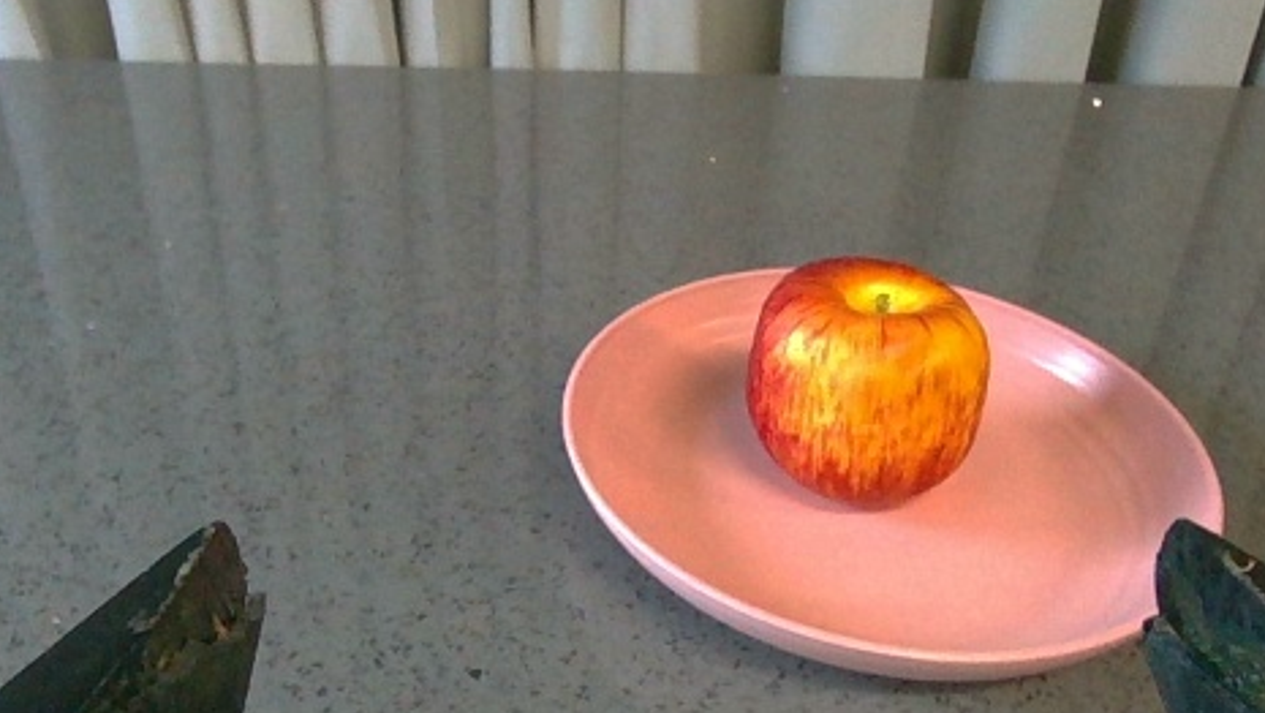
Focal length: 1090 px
0.11 meters: is the apple at pixel column 871, row 379 wider than that?
1. No
2. Yes
-> 1. No
What's the distance between the apple at pixel column 871, row 379 and the plate at pixel column 667, row 488?
1. 0.035 meters
2. 0.076 meters
-> 2. 0.076 meters
